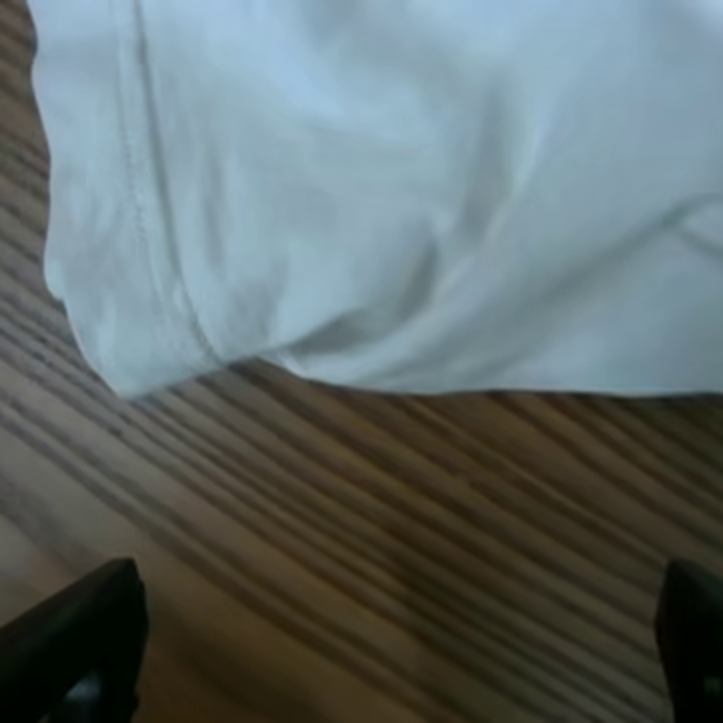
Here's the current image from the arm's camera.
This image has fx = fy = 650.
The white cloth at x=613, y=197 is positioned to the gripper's right.
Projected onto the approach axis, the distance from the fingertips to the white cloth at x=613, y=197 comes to 8 cm.
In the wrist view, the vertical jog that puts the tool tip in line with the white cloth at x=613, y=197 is 4 cm up.
